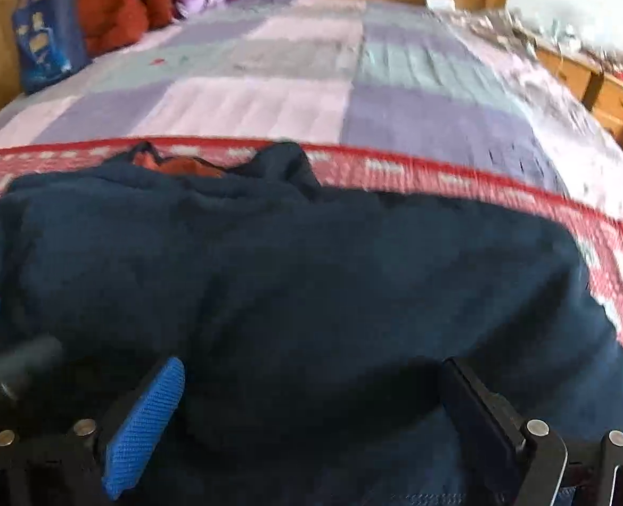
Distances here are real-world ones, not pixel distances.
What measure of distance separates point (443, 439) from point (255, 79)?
58.7cm

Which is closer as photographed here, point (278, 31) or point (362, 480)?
point (362, 480)

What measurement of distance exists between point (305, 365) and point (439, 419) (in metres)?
0.056

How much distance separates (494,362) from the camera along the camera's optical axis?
0.116 meters

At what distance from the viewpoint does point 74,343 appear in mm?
118

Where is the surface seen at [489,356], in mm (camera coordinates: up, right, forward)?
(-43, 75, 118)

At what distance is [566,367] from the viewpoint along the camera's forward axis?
10.6 centimetres

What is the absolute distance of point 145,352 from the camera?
121 mm

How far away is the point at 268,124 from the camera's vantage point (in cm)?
41.2

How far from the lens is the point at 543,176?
14.15 inches

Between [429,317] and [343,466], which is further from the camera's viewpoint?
[429,317]

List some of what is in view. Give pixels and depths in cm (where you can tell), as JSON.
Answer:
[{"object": "blue bag", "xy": [46, 39]}, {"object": "purple patchwork quilt", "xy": [301, 65], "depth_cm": 56.7}]

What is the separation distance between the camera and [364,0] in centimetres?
121.4

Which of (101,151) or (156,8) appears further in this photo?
(156,8)

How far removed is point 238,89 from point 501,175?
43.0cm

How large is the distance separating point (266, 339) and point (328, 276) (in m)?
0.037

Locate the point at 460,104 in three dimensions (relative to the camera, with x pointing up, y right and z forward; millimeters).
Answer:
(253, 250, 469)

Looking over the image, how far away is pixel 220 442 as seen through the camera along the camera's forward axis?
4.12 inches
